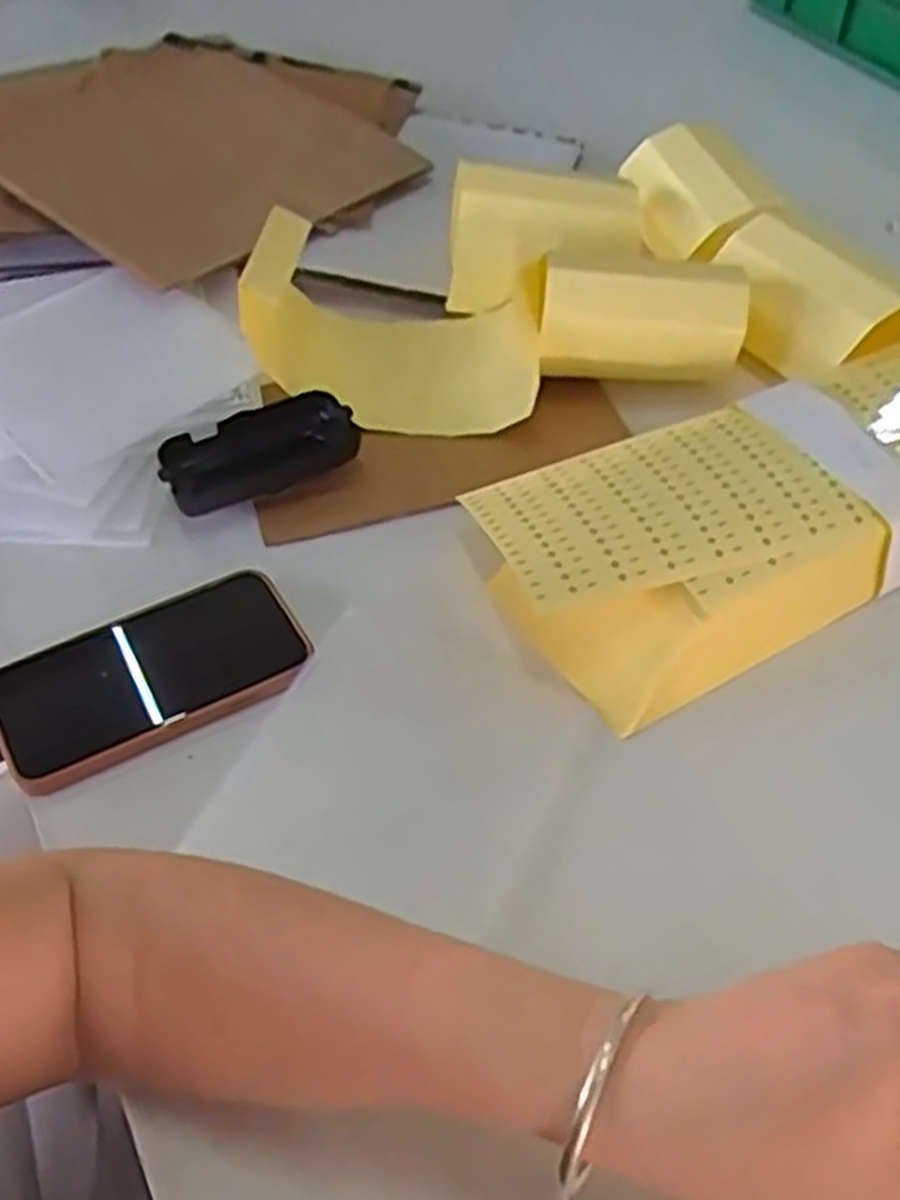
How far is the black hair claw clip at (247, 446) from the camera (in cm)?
57.0
